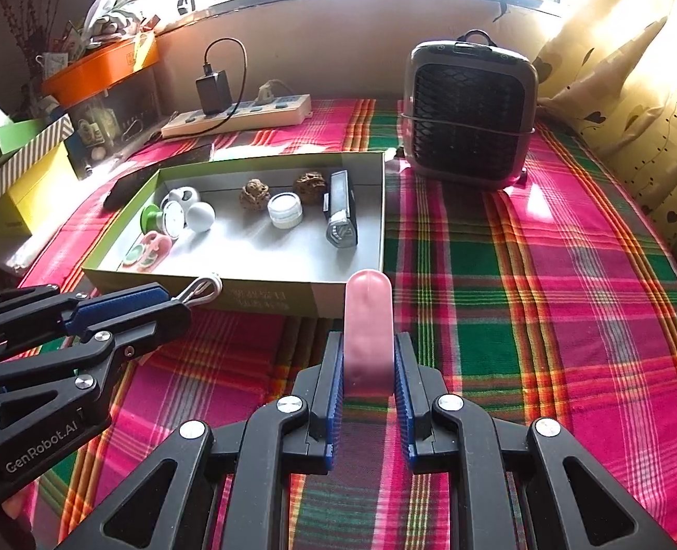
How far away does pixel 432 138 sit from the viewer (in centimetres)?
25.1

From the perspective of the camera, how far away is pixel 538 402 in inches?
5.55

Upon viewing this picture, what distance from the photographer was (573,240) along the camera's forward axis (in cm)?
21.7

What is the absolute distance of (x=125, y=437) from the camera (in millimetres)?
147

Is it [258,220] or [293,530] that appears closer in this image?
[293,530]

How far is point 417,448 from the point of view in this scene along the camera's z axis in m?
0.068

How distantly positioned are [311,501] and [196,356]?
0.112 meters

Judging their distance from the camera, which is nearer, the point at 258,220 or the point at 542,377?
the point at 542,377

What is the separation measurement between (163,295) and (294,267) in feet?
0.330

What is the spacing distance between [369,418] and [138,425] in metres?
0.141

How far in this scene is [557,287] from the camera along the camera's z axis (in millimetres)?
189

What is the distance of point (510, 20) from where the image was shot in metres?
0.337

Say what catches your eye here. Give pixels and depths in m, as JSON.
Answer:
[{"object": "plaid cloth", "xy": [549, 329], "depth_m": 0.169}, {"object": "power strip", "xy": [238, 116], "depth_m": 0.415}, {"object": "heater", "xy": [469, 113], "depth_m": 0.221}, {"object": "pink case", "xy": [369, 329], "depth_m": 0.110}]

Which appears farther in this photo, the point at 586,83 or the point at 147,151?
the point at 147,151

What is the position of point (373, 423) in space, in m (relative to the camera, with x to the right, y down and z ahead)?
(0.017, 0.076, 0.150)

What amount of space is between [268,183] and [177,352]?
0.178m

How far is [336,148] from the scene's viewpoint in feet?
1.156

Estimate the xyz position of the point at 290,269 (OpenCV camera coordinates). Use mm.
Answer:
(-34, -4, 225)
